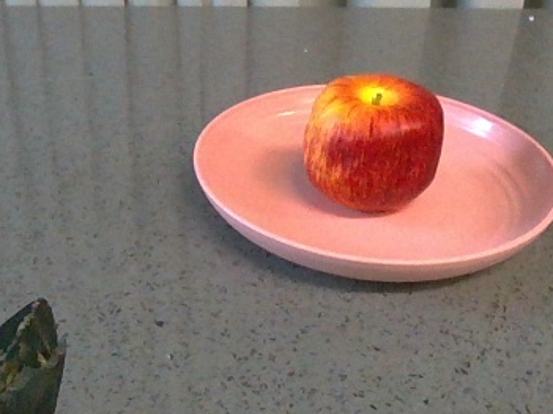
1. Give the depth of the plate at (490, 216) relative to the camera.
13.2 inches
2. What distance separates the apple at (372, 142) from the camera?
11.6 inches
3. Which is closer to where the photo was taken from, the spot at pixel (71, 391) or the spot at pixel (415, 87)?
The spot at pixel (71, 391)
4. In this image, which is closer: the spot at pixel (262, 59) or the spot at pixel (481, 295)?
The spot at pixel (481, 295)
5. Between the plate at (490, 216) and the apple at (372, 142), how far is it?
3.4 inches
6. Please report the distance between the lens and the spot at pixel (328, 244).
12.4 inches
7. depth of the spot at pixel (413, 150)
11.8 inches
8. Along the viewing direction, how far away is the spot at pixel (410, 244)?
12.5 inches
